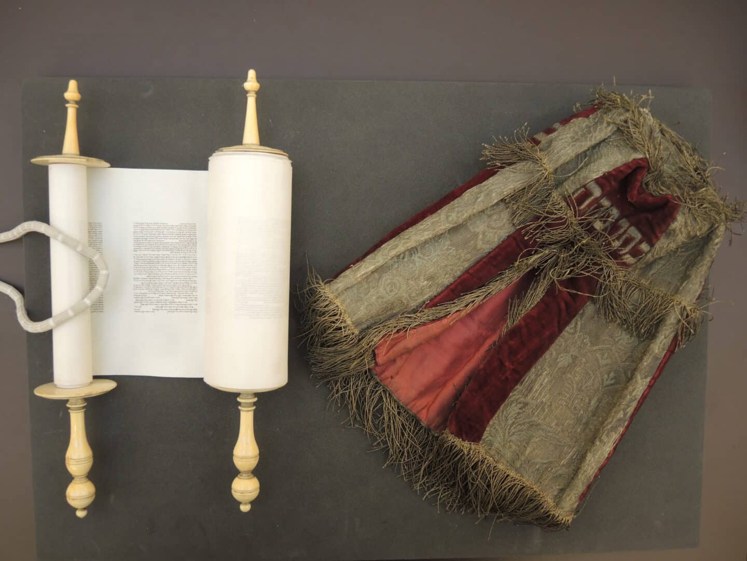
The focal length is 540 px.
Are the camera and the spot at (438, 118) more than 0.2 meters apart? Yes
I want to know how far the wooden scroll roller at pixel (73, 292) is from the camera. 0.400 meters
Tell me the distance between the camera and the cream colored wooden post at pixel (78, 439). 0.414 meters
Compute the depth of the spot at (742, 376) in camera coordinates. 0.488 meters
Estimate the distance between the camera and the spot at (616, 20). 0.465 meters
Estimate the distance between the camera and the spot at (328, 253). 0.448 meters
